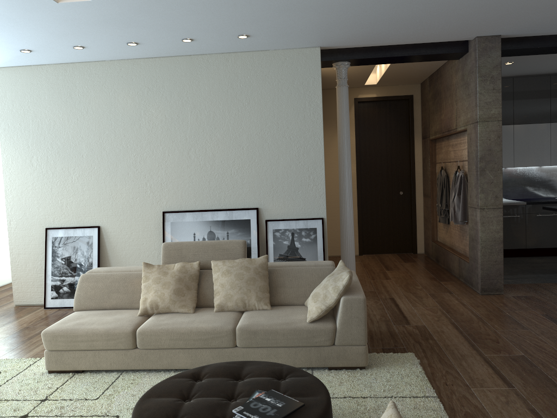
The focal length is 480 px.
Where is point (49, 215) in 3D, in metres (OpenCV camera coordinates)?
(-2.88, 0.09, 6.05)

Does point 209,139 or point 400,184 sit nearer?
point 209,139

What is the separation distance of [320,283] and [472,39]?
354cm

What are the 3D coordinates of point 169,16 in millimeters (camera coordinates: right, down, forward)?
(-985, -1741, 4356)

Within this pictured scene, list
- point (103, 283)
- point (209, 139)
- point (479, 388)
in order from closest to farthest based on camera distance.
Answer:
point (479, 388), point (103, 283), point (209, 139)

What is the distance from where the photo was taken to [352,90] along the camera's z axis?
8.51 metres

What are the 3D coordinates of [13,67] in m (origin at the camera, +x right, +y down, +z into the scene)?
(-3.26, -1.74, 5.94)

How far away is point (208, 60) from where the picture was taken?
5758 mm

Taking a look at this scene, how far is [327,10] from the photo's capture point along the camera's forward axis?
4384mm

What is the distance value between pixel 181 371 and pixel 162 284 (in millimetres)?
757

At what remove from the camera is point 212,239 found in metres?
5.84

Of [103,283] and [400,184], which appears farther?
[400,184]

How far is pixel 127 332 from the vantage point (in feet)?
12.4

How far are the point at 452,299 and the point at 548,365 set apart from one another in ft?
6.40

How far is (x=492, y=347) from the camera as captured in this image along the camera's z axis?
4055mm

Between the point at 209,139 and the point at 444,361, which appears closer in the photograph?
the point at 444,361

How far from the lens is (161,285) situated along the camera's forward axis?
415 cm

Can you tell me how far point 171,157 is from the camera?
5.88 metres

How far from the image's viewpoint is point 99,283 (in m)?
4.39

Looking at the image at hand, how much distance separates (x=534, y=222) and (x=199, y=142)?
5570 mm

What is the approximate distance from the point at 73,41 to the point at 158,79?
106cm

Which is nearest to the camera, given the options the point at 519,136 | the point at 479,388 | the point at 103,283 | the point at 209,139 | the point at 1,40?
the point at 479,388

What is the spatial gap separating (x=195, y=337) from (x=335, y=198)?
17.6 feet
